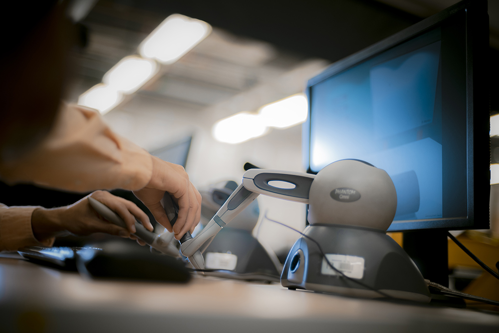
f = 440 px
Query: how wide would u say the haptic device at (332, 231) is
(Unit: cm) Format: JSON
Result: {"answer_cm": 16.5}
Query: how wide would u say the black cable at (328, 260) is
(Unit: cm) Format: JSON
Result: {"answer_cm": 0.5}
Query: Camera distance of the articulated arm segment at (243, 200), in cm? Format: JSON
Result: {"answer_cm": 62.1}
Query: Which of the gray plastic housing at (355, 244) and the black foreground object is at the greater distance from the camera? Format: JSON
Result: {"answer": "gray plastic housing"}
